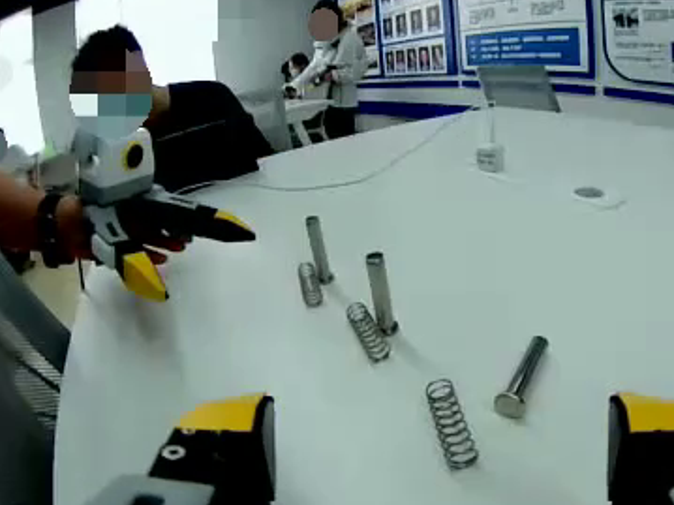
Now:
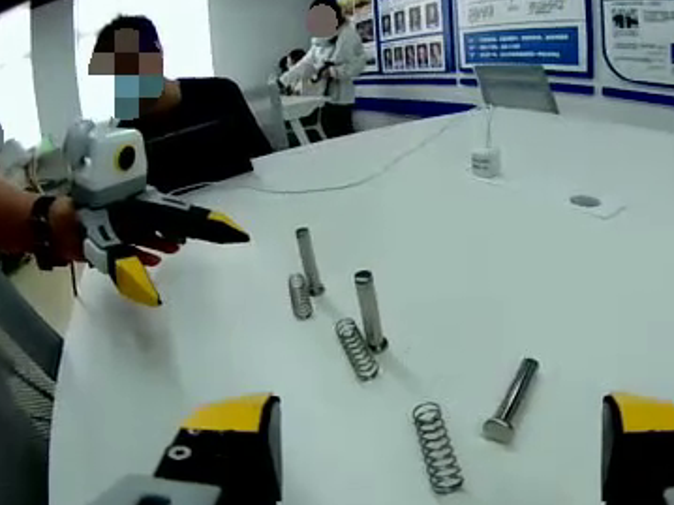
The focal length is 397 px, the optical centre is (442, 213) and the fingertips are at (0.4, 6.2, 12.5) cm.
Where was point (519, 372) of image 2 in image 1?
[529, 349]
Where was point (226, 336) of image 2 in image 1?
[234, 327]
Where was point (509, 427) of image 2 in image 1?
[521, 401]
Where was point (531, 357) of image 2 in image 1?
[540, 335]
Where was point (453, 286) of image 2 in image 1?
[461, 273]
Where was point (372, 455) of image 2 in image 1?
[384, 434]
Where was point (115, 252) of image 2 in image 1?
[123, 248]
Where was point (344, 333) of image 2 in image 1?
[355, 317]
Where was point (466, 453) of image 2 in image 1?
[479, 428]
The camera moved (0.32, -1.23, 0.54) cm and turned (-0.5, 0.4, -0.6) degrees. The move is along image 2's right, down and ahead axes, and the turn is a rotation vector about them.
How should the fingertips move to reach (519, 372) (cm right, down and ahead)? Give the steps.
Match in image 1: (529, 349)
Lens distortion: too large to triangulate
Estimated depth ≈ 21.4 cm
Right of the camera ≈ 4.4 cm
Down from the camera ≈ 9.2 cm
From the fingertips = (right, down, depth) - fingertips = (4.4, 9.2, 21.4) - (0.4, 6.2, 12.5) = (4.0, 3.0, 8.9) cm
Between the fingers? no
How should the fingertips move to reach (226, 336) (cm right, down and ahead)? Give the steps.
Match in image 1: (234, 327)
Lens distortion: too large to triangulate
Estimated depth ≈ 26.2 cm
Right of the camera ≈ -16.6 cm
Down from the camera ≈ 9.5 cm
From the fingertips = (right, down, depth) - fingertips = (-16.6, 9.5, 26.2) - (0.4, 6.2, 12.5) = (-17.0, 3.3, 13.7) cm
Between the fingers? no
